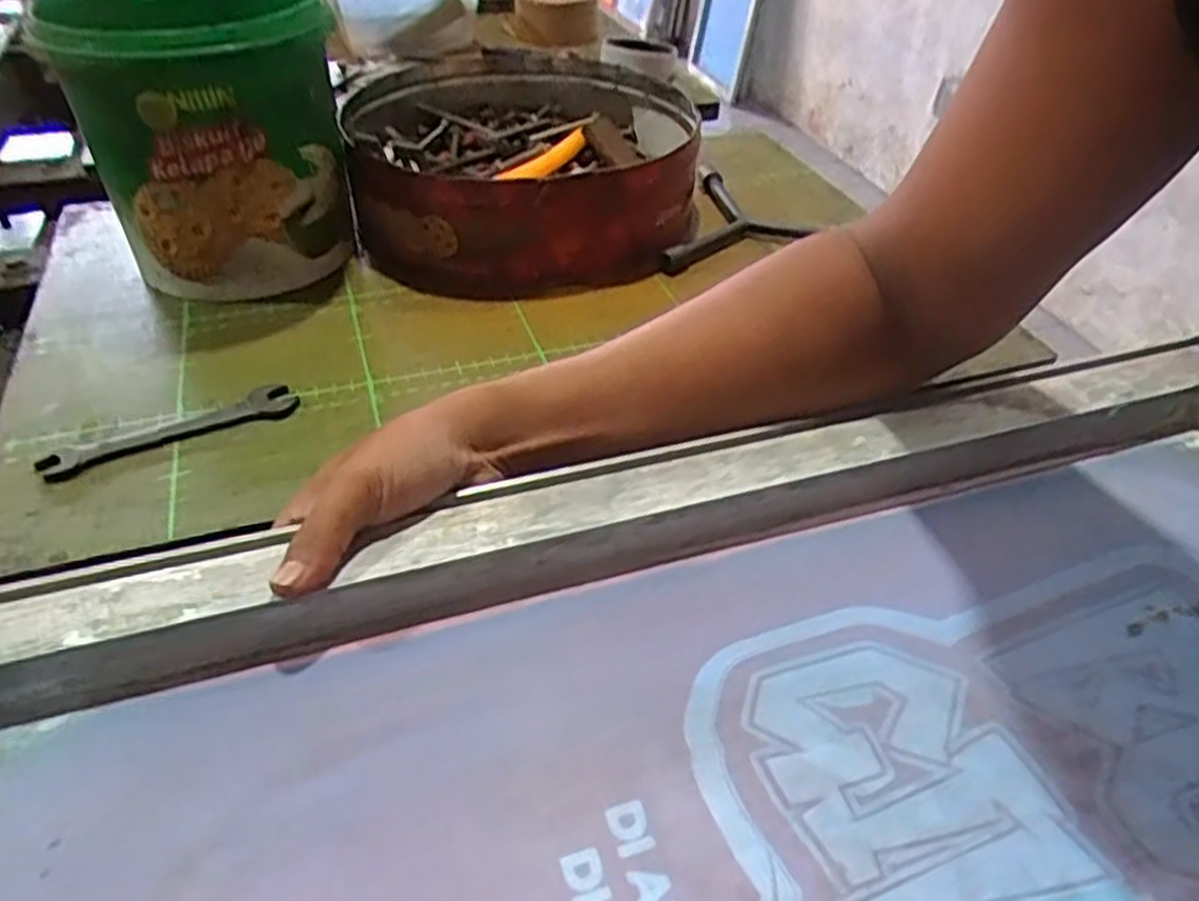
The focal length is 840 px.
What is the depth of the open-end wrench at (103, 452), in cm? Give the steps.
Edge pixels: (34, 470), (297, 395)
Physical size across the line of sight: about 14.5 cm
Size in the image = sqrt((297 - 34)^2 + (470 - 395)^2) = 273 px
Depth = focal length * physical size / size in the image = 840 * 14.5 / 273 = 44.6 cm
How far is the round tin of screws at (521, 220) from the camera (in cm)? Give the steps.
Edge pixels: (346, 169), (697, 169)
Physical size across the line of sight: about 27.0 cm
Size in the image = 697 - 346 = 351 px
Depth = focal length * physical size / size in the image = 840 * 27.0 / 351 = 64.6 cm
